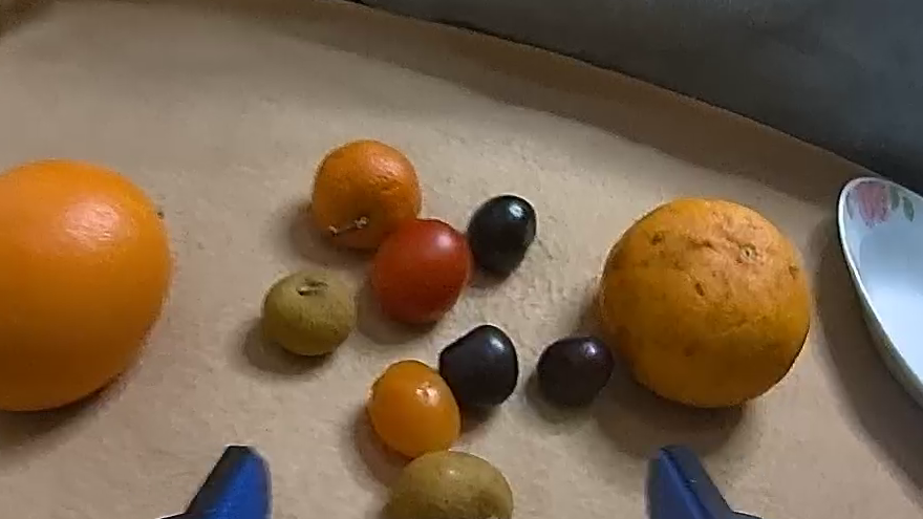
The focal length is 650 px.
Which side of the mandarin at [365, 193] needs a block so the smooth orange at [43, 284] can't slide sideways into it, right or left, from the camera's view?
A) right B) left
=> B)
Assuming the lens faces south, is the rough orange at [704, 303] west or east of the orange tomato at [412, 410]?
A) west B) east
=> A)
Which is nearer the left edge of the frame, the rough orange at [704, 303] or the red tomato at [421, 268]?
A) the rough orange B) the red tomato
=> B)
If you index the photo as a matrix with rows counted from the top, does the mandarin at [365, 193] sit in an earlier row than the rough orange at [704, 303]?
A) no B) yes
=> B)
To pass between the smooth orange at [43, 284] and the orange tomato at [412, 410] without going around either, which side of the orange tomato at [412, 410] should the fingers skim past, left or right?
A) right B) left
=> B)
